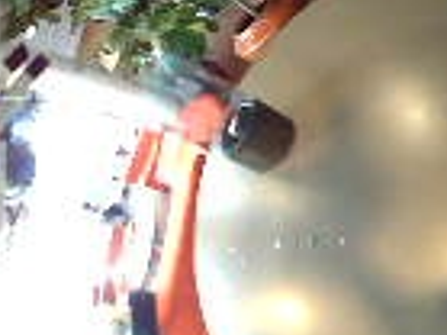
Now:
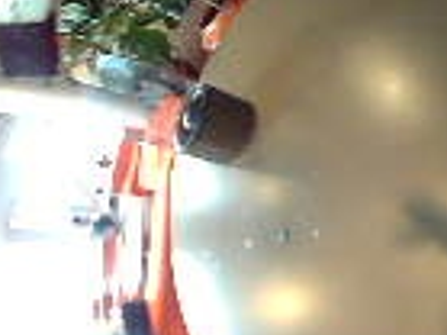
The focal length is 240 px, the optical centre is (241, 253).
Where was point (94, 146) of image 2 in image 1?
[116, 135]
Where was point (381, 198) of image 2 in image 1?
[402, 220]
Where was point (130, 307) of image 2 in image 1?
[138, 296]
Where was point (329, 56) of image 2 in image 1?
[369, 88]
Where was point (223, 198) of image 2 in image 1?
[254, 202]
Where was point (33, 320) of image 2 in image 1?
[34, 298]
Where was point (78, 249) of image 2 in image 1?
[84, 235]
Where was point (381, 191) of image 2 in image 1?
[402, 214]
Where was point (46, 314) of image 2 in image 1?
[47, 294]
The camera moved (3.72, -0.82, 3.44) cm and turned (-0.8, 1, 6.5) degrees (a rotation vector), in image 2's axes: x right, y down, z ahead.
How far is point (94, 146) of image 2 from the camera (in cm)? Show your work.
In image 1: (116, 135)
Lens distortion: too large to triangulate
Depth by eye: about 419.6 cm
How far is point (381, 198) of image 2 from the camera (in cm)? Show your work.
In image 1: (402, 220)
Lens distortion: too large to triangulate
Depth by eye: about 19.7 cm
